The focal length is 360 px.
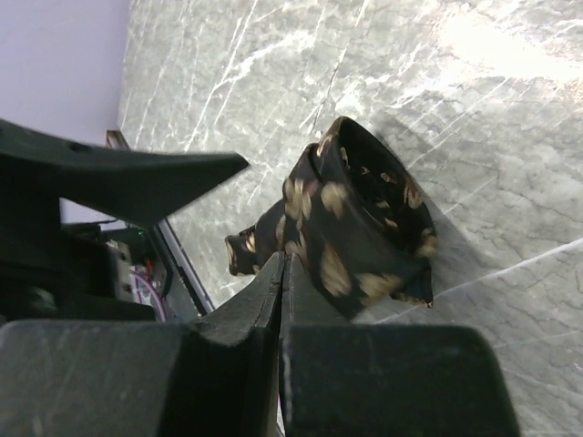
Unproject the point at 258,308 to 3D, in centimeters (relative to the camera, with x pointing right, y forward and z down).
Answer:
(-1.0, 8.8, 2.2)

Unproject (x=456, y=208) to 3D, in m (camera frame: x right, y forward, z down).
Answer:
(0.086, 0.193, -0.005)

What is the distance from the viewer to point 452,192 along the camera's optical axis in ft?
0.638

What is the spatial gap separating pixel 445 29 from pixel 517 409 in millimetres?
199

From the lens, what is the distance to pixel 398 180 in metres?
0.203

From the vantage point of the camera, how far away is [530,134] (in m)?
0.164

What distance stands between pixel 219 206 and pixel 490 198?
0.932 ft

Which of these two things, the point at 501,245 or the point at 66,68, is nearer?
the point at 501,245

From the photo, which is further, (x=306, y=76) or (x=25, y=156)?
(x=306, y=76)

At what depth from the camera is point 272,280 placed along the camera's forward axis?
0.360 feet

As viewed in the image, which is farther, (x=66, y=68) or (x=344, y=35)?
(x=66, y=68)

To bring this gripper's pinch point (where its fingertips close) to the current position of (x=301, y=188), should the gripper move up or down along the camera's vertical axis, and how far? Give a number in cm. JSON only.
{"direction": "up", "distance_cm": 3.4}

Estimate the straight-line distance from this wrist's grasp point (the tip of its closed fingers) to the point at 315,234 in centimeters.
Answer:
4.0

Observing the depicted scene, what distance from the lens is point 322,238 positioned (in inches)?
7.16

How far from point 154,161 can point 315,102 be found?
13.9cm

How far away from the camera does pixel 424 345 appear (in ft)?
0.106

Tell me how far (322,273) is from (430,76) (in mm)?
125

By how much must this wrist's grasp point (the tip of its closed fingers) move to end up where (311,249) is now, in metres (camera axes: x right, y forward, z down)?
(0.012, 0.041, -0.001)

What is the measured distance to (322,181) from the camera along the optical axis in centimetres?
18.5

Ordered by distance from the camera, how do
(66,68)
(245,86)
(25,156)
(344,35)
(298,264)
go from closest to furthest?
1. (298,264)
2. (25,156)
3. (344,35)
4. (245,86)
5. (66,68)

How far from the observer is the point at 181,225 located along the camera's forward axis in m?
0.485

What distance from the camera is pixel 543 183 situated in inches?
6.36

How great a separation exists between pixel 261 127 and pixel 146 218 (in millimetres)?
154

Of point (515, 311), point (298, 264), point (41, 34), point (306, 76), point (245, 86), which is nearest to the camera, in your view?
point (298, 264)

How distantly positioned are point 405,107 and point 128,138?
0.571m

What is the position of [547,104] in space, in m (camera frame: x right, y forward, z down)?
(0.111, 0.158, -0.050)

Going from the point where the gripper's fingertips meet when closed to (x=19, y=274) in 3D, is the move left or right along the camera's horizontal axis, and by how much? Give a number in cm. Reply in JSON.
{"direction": "left", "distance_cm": 11.0}
